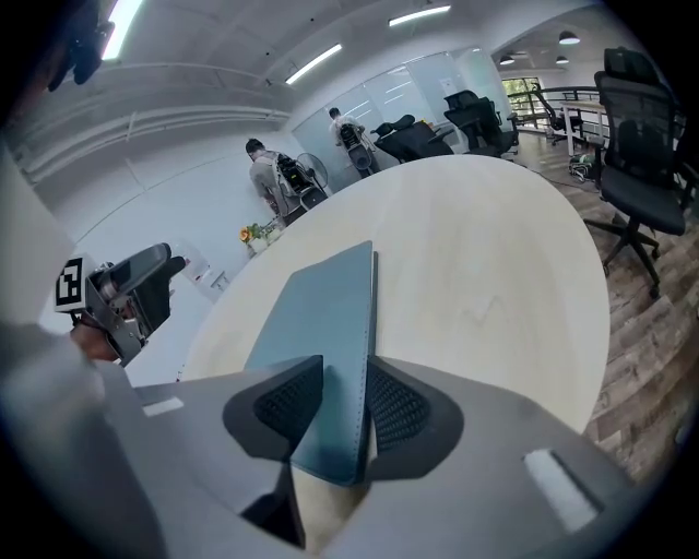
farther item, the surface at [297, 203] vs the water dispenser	Not in frame
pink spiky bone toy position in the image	Pink spiky bone toy not visible
